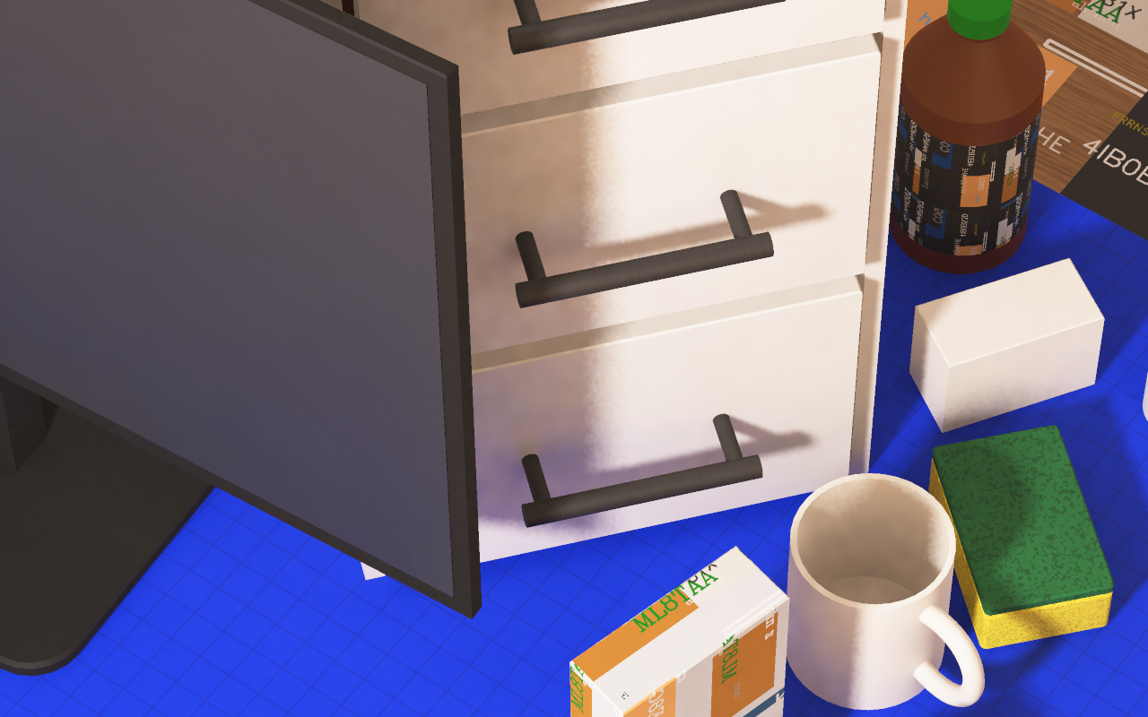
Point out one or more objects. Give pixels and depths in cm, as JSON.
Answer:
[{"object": "box", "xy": [1005, 344], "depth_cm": 202.8}, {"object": "sponge", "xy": [1021, 537], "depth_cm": 198.5}]

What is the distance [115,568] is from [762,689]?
0.342 m

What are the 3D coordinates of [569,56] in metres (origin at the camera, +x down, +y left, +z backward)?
(-0.123, 0.002, -1.735)

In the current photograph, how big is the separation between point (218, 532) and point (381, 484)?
220 mm

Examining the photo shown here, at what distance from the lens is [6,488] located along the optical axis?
203.6 centimetres

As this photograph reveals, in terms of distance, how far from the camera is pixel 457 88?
5.244ft

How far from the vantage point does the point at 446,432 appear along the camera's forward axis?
5.812 ft

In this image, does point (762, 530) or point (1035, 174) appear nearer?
point (762, 530)

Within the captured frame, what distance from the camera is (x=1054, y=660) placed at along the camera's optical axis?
1.986 metres

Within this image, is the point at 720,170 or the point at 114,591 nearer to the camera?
the point at 720,170

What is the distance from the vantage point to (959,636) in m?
1.908

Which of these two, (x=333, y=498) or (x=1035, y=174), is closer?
(x=333, y=498)

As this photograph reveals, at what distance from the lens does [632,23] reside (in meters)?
1.674

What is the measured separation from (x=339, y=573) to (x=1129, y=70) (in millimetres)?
1294

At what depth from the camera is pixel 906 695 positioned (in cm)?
196.9

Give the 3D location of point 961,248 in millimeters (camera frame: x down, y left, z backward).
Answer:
(-54, -190, -2106)

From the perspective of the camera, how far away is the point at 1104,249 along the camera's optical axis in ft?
6.993

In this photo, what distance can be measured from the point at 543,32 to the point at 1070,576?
1.473 ft
